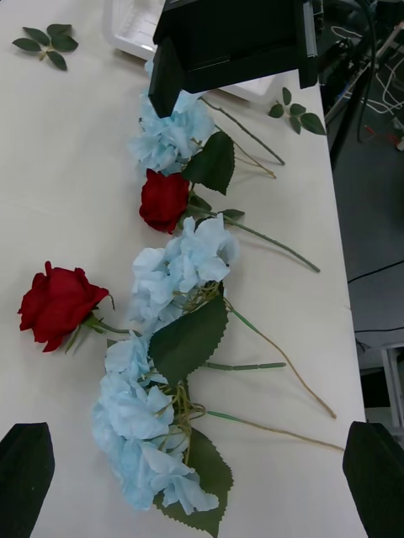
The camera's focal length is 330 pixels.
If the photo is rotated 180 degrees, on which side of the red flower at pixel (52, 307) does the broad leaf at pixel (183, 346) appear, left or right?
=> Left.
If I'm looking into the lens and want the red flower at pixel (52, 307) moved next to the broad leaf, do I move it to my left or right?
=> Left.
